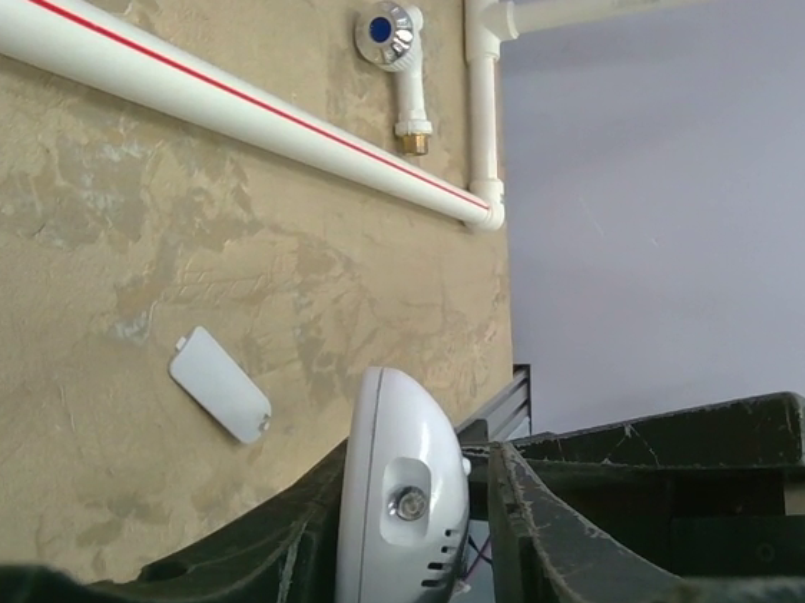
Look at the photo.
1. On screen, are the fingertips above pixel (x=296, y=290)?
no
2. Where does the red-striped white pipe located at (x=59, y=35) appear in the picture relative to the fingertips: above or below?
above
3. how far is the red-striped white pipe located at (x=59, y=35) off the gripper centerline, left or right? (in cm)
left by 11.6
